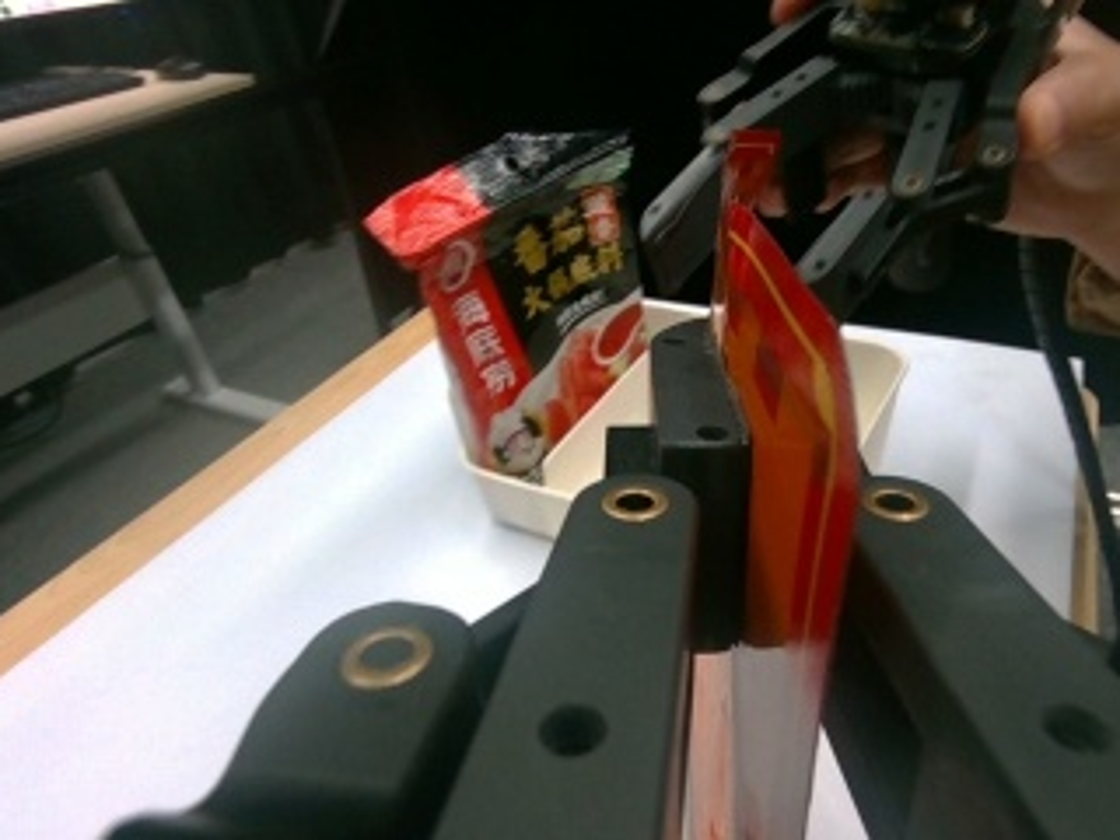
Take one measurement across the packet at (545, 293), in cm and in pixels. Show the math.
Actual size ≈ 15.7 cm
Edge pixels: (482, 153), (594, 401)
Apparent size = √((594 − 482)² + (401 − 153)²) = 272 px
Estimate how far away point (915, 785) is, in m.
0.063
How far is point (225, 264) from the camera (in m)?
2.297
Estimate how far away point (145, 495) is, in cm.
157.4
